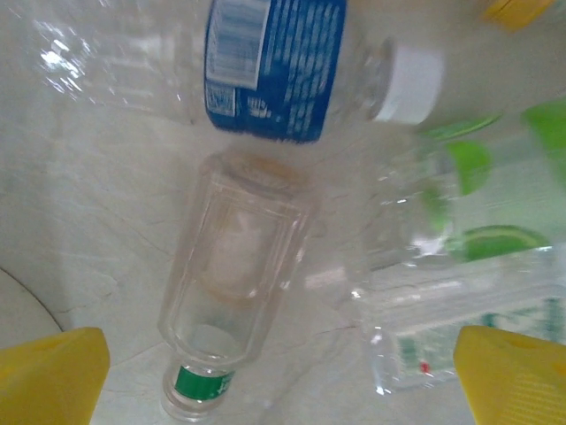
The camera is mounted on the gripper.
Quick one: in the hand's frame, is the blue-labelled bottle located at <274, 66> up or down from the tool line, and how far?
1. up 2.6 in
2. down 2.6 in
1
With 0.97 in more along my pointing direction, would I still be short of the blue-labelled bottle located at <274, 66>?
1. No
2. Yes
2
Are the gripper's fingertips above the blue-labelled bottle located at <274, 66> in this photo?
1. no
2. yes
1
